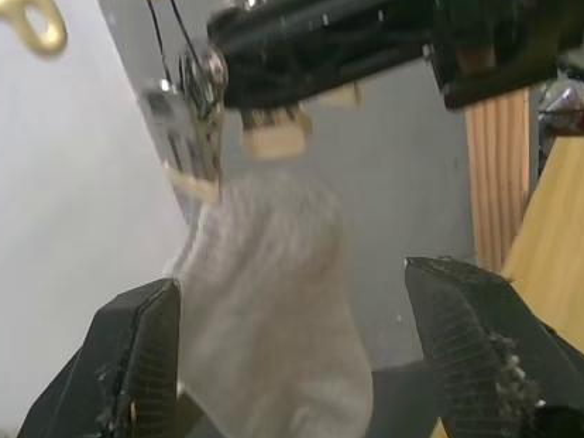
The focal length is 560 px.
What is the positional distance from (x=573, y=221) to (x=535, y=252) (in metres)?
0.045

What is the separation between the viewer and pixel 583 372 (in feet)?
0.224

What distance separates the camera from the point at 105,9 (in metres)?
0.854

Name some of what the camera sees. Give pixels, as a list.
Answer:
- silver clip (193, 132)
- light grey sock (274, 329)

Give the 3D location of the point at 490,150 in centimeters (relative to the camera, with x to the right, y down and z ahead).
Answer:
(15.5, -5.3, 45.0)

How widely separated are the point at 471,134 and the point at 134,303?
41.0 cm

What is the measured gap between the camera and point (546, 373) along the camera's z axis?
6.7 centimetres

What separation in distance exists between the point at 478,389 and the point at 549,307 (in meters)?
0.301

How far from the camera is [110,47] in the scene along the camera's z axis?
0.977 meters

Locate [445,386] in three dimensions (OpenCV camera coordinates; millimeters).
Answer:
(24, 27, 88)

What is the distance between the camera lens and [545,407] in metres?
0.064

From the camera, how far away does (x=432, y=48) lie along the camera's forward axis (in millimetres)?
149

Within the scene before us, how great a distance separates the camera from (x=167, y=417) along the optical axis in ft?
0.268

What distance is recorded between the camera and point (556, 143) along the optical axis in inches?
19.99
